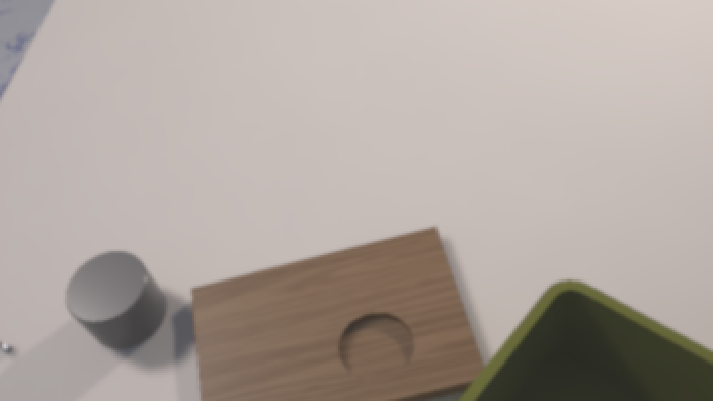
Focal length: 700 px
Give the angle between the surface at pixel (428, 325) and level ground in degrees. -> 0
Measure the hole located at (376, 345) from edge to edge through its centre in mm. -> 33
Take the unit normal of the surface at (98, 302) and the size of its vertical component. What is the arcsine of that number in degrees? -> 90
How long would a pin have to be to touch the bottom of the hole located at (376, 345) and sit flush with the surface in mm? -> 4
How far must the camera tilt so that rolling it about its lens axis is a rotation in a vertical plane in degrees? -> 51
